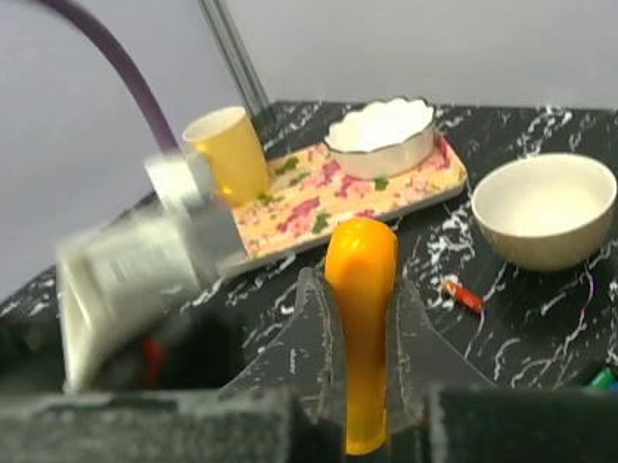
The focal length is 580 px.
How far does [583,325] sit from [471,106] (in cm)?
41.4

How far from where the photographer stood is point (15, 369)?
0.758 ft

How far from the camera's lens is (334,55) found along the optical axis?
33.95 inches

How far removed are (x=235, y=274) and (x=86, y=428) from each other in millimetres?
584

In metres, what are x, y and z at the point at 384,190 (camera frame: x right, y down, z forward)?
(0.086, -0.046, 0.646)

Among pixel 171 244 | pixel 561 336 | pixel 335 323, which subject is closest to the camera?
pixel 335 323

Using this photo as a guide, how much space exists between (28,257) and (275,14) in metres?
0.490

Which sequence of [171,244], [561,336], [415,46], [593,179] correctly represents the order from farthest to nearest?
[415,46]
[593,179]
[561,336]
[171,244]

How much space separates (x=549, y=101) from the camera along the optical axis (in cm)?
67.6

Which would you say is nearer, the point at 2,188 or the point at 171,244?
the point at 171,244

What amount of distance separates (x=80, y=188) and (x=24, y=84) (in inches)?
5.91

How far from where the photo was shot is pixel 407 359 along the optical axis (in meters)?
0.091

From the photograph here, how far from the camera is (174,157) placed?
0.227 m

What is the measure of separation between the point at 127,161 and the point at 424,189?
0.472 meters

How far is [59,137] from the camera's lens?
0.813m

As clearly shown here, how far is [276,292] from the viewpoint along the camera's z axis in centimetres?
57.5

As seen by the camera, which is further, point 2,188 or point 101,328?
point 2,188

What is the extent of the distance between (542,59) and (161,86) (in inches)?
21.88

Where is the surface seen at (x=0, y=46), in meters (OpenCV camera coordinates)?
(-0.375, -0.228, 0.748)

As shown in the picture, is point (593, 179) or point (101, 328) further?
point (593, 179)

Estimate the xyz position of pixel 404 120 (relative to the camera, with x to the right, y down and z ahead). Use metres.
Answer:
(0.117, -0.136, 0.692)

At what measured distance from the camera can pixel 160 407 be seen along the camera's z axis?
0.037 m

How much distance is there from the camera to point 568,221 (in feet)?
1.524
